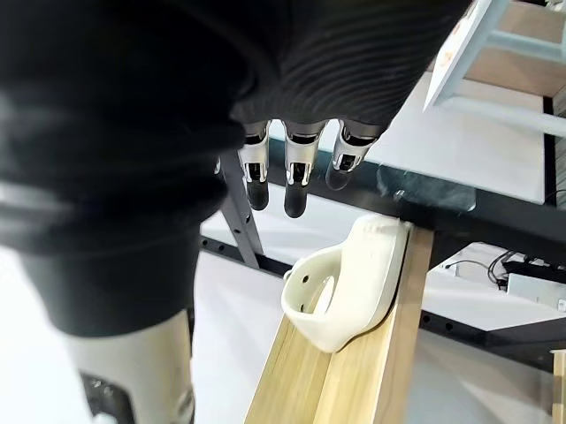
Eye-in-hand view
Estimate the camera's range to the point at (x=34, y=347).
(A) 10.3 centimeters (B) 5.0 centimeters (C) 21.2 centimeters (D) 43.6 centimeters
D
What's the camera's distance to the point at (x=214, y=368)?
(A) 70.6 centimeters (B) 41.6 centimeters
B
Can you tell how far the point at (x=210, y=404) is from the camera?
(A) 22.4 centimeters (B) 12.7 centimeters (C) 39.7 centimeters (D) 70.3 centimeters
C
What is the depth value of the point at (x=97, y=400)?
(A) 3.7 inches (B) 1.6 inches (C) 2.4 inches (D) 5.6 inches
C
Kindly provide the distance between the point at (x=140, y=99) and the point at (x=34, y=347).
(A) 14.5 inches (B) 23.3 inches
B
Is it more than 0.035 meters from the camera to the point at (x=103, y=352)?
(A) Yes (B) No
A
